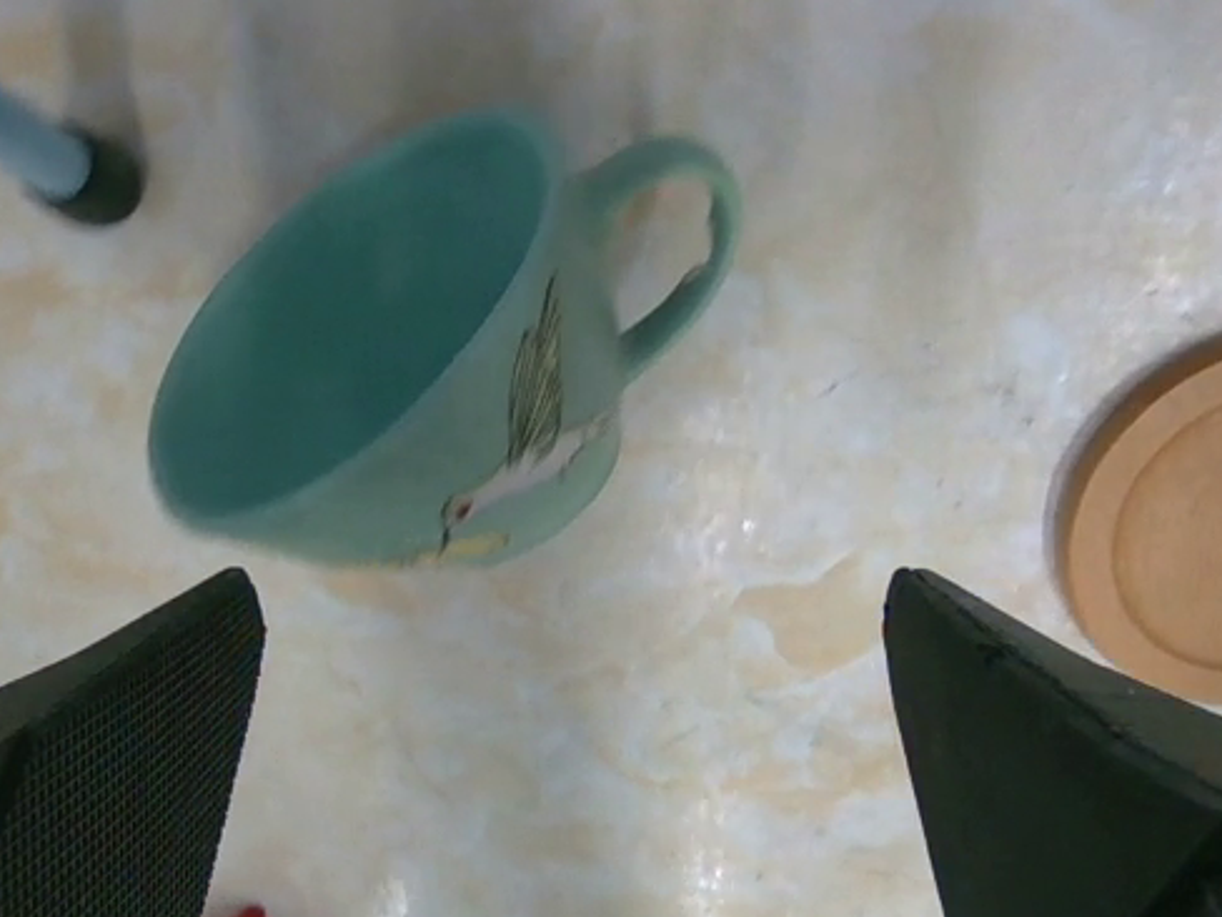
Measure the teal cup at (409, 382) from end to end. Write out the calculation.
Physical span ≈ 8.8 cm
Edges: (308, 557), (552, 136)
Apparent span = √((552 − 308)² + (557 − 136)²) = 487 px
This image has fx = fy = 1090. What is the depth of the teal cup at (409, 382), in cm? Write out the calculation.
Depth = focal length × physical span / apparent span = 1090 × 8.8 / 487 = 19.7 cm
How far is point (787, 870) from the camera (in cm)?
29.2
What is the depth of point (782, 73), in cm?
21.4
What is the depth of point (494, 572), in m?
0.264
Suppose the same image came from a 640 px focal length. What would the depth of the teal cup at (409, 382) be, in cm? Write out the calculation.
Depth = focal length × physical span / apparent span = 640 × 8.8 / 487 = 11.6 cm
